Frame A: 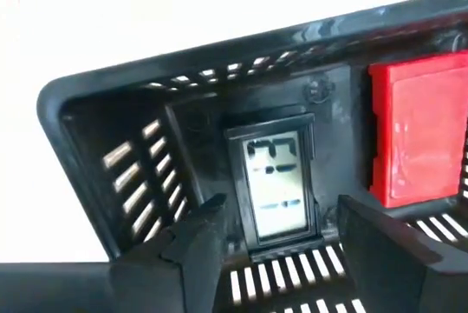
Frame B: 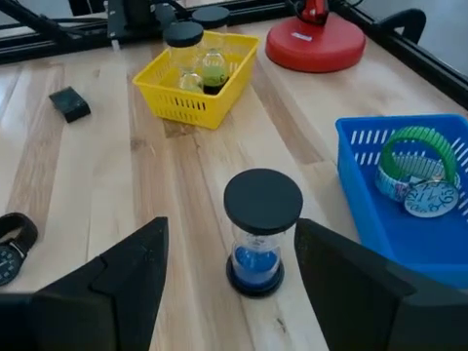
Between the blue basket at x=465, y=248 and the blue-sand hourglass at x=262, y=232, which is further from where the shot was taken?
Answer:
blue basket
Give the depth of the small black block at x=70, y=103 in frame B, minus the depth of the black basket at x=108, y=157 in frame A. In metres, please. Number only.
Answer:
0.350
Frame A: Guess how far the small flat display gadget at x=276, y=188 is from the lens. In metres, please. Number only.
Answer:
0.120
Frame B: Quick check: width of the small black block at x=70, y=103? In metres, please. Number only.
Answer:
0.036
